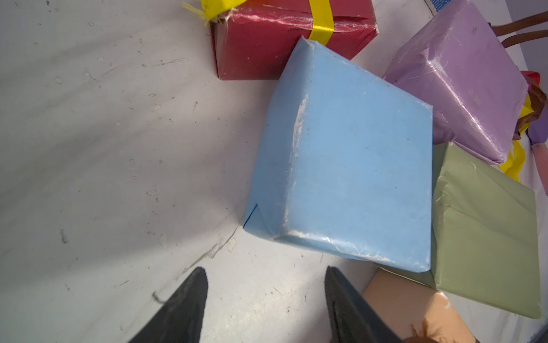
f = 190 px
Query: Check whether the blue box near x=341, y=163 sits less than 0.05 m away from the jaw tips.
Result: no
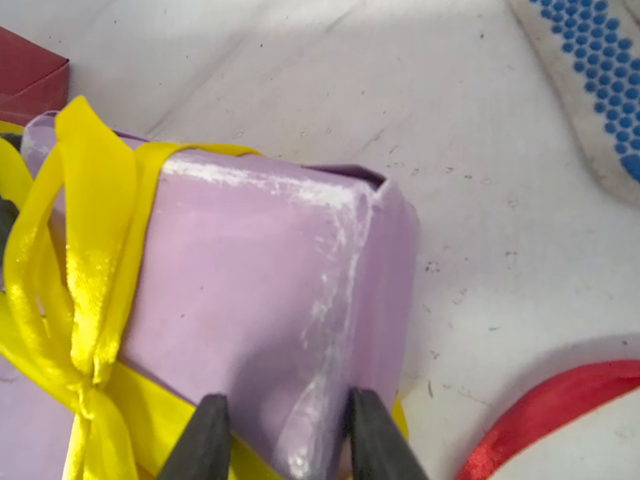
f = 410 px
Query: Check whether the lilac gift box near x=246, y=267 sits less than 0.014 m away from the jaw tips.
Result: no
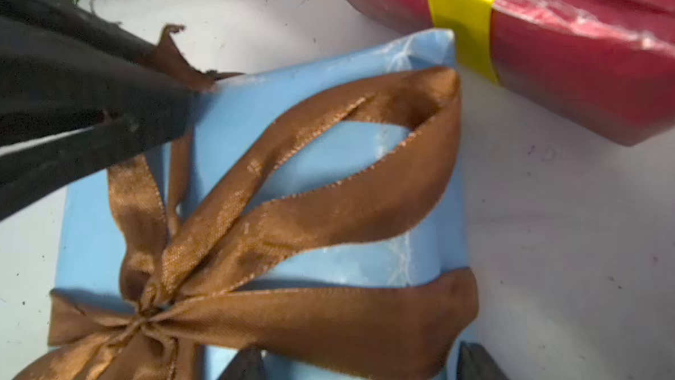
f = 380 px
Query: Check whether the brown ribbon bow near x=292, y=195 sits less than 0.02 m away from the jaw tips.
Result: no
